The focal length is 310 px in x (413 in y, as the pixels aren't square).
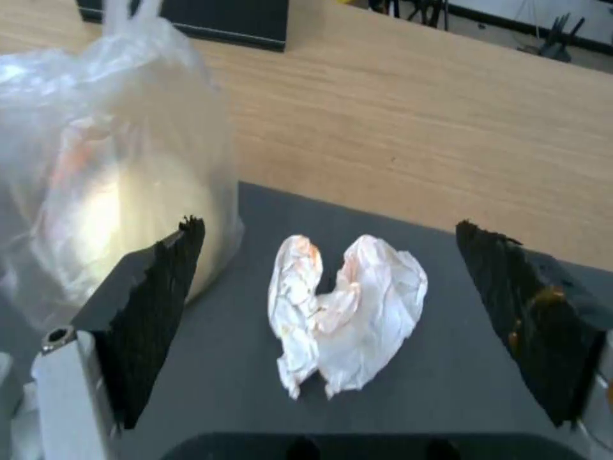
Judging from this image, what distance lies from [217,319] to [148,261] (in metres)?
0.079

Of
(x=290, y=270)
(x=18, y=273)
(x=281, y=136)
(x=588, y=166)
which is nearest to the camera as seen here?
(x=18, y=273)

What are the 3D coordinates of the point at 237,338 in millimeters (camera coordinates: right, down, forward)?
(-36, 41, 159)

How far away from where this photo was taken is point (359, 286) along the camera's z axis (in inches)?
6.43

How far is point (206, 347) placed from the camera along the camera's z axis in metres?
0.154

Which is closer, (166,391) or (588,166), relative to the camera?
(166,391)

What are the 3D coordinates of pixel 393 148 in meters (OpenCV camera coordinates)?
(0.071, -0.051, 0.255)

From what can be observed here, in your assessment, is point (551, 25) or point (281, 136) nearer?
point (281, 136)

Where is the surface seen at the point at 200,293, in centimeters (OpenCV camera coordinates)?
(-5.8, 2.5, 16.7)

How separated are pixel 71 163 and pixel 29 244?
0.092 feet

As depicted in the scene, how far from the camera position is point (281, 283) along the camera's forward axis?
0.542ft

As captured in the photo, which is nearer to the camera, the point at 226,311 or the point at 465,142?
the point at 226,311

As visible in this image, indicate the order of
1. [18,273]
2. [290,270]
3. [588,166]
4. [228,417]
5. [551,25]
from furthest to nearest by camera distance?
[551,25]
[588,166]
[290,270]
[228,417]
[18,273]

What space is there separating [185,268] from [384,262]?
0.105 m

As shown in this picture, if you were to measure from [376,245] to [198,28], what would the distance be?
9.16 inches

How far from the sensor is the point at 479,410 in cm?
16.1

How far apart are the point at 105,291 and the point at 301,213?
0.444 feet

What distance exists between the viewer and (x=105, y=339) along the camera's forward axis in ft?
0.222

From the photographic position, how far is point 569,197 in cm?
26.0

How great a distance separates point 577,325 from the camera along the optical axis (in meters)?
0.072

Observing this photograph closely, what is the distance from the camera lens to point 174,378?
5.73 inches

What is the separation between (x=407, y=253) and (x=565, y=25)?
2.850 m

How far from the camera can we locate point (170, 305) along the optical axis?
0.312 feet
